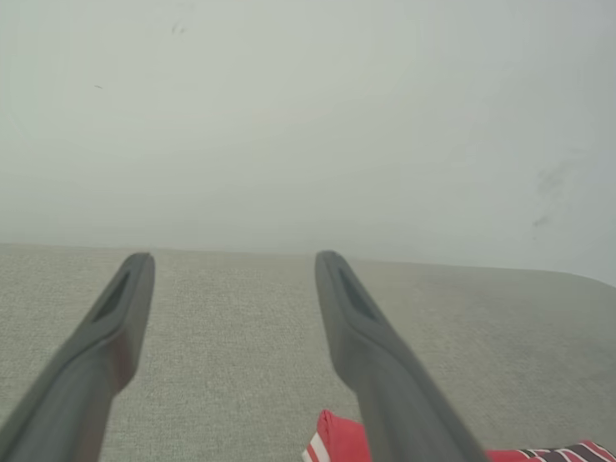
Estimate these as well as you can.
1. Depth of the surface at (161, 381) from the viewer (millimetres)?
281 mm
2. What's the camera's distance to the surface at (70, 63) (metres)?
0.530 m
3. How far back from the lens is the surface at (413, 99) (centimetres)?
70.8 cm
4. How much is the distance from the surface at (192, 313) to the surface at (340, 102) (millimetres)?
447 mm
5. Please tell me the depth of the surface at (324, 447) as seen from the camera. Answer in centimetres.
24.2 cm
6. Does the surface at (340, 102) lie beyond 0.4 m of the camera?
Yes
